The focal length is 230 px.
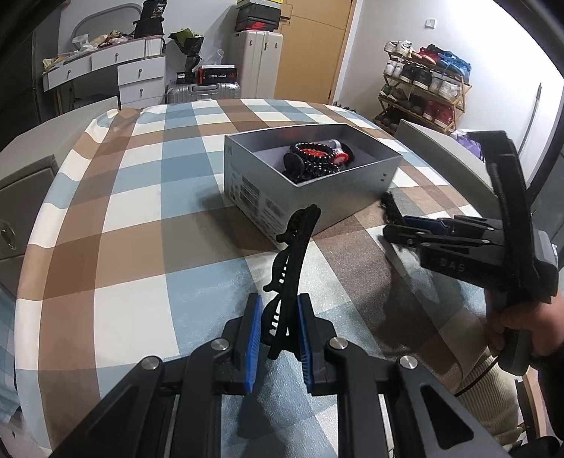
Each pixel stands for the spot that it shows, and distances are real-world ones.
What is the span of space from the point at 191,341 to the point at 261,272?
7.3 cm

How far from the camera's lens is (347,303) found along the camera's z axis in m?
0.161

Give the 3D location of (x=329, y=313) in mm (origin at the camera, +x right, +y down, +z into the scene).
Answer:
(34, 60, 154)

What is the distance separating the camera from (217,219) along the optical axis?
203 millimetres

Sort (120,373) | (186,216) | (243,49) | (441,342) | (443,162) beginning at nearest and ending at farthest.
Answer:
(120,373) → (441,342) → (186,216) → (443,162) → (243,49)

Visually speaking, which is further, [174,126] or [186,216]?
[174,126]

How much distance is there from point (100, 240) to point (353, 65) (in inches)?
105.24

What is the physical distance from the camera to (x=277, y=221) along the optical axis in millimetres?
176

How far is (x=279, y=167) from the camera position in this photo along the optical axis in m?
0.251

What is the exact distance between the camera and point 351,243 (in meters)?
0.209

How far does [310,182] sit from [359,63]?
2.529 meters

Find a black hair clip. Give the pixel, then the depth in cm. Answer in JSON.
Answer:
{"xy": [291, 272], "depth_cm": 12.0}

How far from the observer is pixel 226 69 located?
114.8 cm

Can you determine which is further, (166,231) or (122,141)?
(122,141)

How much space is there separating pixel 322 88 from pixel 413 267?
8.326 ft

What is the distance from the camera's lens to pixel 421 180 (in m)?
0.360

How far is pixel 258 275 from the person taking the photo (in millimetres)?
168

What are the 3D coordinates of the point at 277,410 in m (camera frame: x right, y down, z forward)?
(-0.002, 0.103, 0.100)
